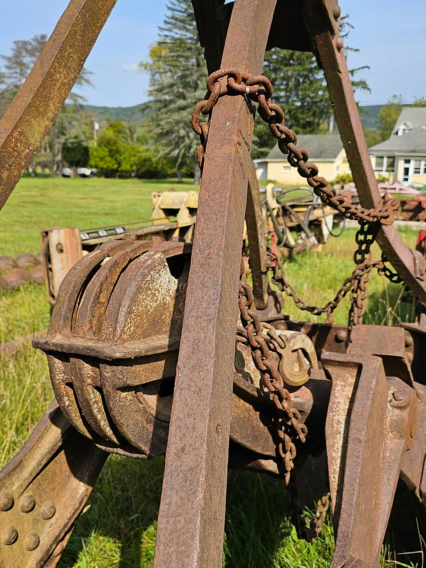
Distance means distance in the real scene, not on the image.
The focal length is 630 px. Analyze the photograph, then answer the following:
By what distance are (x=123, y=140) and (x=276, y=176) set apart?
26.4m

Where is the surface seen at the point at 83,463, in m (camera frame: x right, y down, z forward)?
(-0.46, 0.64, 2.21)

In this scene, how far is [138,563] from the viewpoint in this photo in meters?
2.79

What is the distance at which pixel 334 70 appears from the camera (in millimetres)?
2469

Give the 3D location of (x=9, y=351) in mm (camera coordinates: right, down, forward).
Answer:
(-1660, 551, 5088)

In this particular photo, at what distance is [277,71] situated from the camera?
4891 centimetres

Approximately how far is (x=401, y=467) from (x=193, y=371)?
112 centimetres

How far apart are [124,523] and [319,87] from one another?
5343 cm

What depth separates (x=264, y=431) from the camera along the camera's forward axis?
2.00 m

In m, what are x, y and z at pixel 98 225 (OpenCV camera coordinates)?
(-3.37, -1.72, 18.59)

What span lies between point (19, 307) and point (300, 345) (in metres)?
5.77

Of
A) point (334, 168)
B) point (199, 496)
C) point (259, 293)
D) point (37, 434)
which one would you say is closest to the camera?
point (199, 496)

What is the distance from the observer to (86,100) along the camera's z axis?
5965 cm

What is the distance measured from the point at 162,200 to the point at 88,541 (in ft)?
20.1

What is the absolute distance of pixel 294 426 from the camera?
73.4 inches

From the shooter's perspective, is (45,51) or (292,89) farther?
(292,89)

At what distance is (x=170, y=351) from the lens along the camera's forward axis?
1.68 meters

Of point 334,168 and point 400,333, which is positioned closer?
point 400,333

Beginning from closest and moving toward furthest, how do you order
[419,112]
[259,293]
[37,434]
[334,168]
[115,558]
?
[37,434]
[115,558]
[259,293]
[334,168]
[419,112]

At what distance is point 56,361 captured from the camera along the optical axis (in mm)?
1641

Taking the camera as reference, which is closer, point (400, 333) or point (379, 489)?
point (379, 489)

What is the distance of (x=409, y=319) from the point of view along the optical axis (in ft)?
20.7

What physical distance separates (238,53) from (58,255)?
16.9ft
